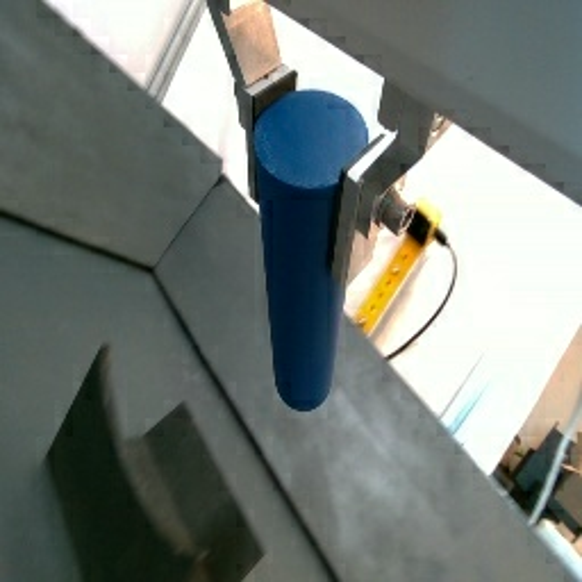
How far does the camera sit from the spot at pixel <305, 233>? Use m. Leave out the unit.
0.123

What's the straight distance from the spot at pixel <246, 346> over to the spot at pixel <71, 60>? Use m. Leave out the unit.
0.354

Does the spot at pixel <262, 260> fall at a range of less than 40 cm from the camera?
No

